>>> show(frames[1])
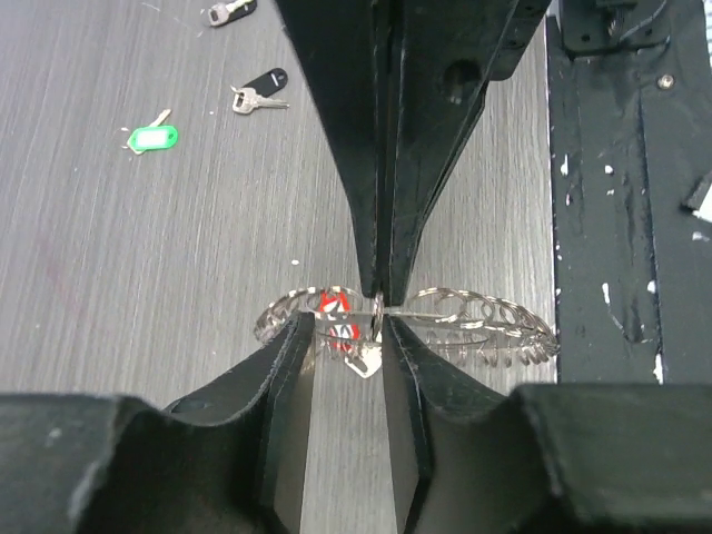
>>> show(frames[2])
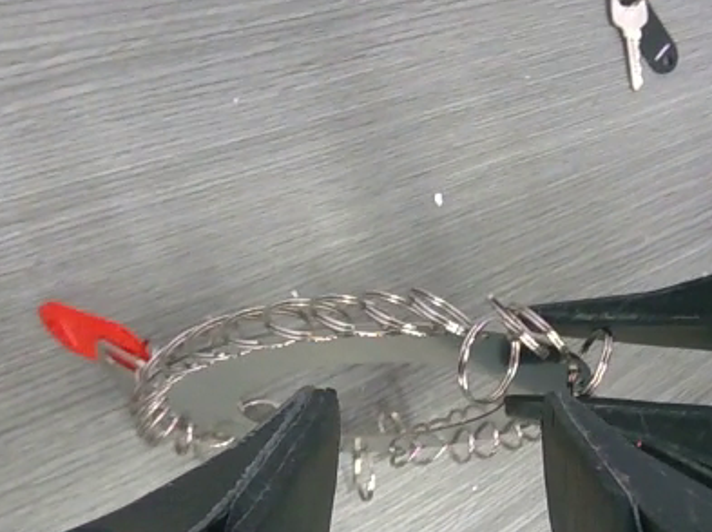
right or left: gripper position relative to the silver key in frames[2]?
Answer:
left
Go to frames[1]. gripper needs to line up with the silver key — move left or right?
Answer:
left
